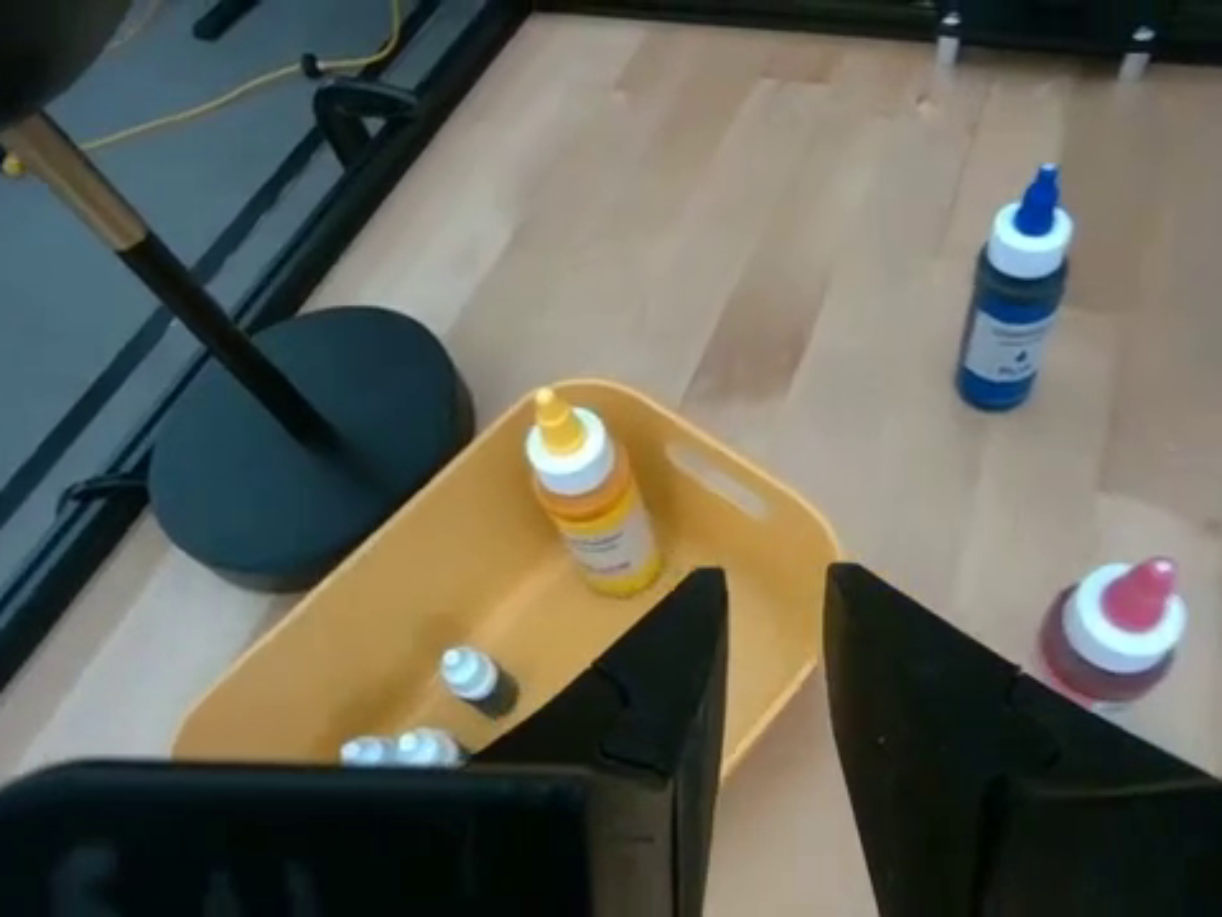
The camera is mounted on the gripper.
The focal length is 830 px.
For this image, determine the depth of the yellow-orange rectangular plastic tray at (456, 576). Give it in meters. 0.319 meters
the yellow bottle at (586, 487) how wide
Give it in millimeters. 32 millimeters
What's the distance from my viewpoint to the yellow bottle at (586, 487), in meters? 0.276 meters
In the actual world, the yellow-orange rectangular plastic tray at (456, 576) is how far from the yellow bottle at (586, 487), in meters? 0.079 meters
